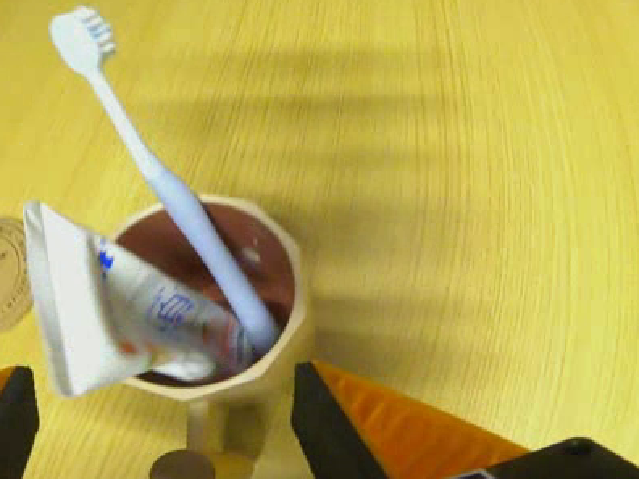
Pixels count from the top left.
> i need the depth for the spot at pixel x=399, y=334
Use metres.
0.252
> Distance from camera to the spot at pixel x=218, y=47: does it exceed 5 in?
yes
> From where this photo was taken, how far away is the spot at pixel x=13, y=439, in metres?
0.110
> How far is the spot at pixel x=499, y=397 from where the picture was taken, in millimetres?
234
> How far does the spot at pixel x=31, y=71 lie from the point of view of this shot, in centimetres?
34.5
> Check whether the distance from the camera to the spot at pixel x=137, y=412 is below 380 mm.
yes
